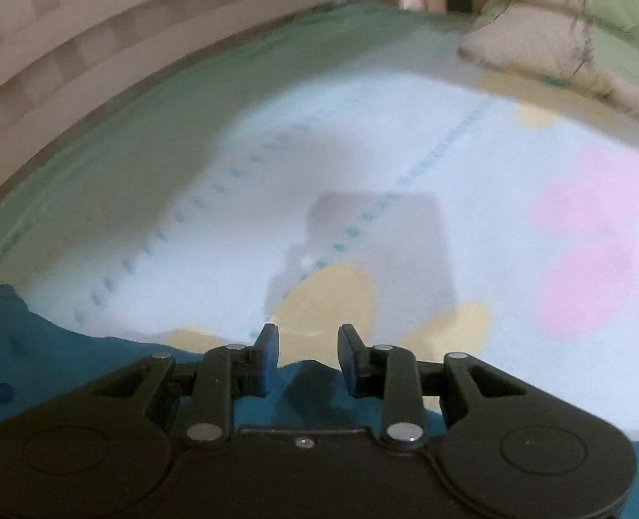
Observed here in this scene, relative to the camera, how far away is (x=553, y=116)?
30.6cm

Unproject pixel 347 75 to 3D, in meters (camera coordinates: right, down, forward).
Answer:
(0.042, -0.263, 0.438)

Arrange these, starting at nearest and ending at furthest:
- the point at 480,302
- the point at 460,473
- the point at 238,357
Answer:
the point at 460,473, the point at 238,357, the point at 480,302

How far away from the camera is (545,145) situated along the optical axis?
0.271 metres

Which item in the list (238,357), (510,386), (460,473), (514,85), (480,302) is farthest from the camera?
(514,85)

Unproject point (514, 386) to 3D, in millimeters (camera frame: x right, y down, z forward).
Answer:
(48, 31, 70)

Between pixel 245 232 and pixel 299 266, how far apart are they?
58 millimetres

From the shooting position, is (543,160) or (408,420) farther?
(543,160)

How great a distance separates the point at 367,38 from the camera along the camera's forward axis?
56.4 cm

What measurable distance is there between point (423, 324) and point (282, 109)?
12.58 inches

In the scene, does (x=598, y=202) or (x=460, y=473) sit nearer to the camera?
(x=460, y=473)

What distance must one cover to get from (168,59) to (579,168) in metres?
0.650

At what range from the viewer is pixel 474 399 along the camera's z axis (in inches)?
2.56

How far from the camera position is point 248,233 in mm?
248

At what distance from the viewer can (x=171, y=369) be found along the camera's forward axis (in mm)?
81

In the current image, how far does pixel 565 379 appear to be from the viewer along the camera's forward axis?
0.139 m

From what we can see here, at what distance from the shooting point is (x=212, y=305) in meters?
0.208

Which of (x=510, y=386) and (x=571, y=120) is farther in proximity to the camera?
(x=571, y=120)

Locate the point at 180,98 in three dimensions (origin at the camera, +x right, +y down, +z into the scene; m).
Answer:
(-0.233, -0.272, 0.496)

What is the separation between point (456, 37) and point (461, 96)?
0.315 m

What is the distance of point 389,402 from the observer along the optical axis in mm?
68

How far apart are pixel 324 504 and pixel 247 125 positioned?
0.393 metres

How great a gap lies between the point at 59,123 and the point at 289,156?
0.445m
